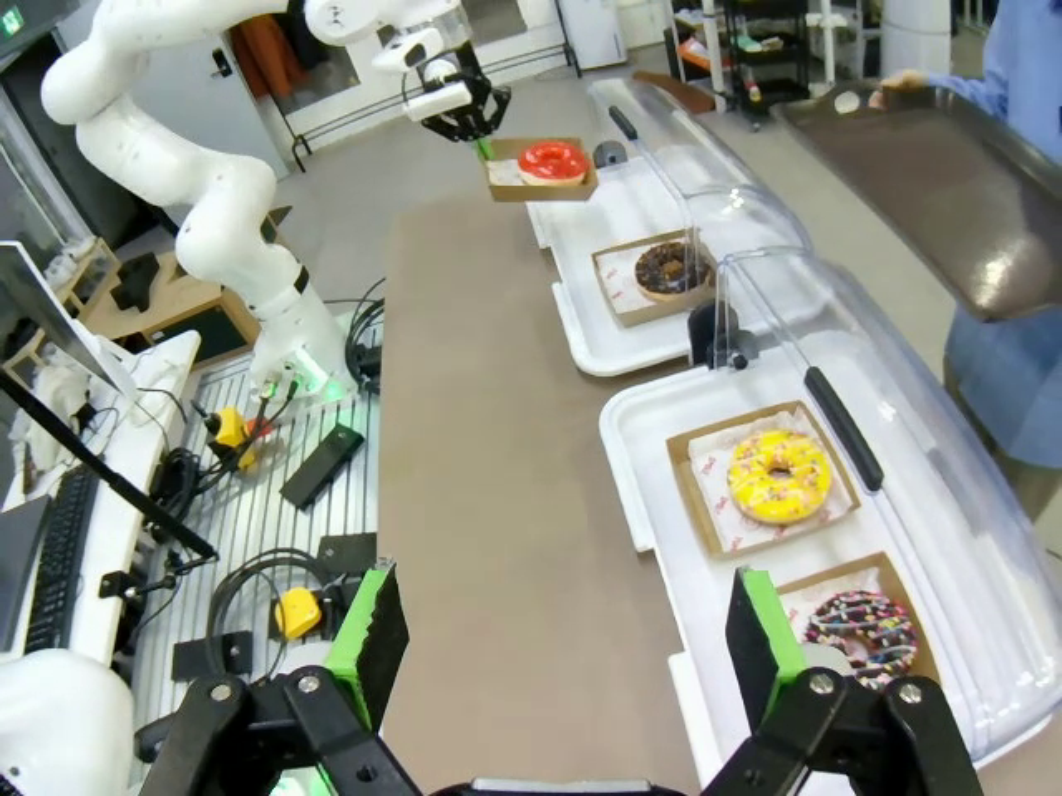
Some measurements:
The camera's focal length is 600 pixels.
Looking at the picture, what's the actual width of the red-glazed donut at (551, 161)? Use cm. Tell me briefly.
Something like 9.1 cm.
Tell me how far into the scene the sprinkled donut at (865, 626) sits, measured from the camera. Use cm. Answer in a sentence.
It's about 38.8 cm away.
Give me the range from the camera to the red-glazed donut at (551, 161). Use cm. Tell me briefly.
Roughly 75.0 cm.
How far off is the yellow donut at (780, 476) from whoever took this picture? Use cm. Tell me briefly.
50.1 cm or so.
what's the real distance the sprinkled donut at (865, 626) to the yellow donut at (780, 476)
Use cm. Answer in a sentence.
They're about 15.7 cm apart.
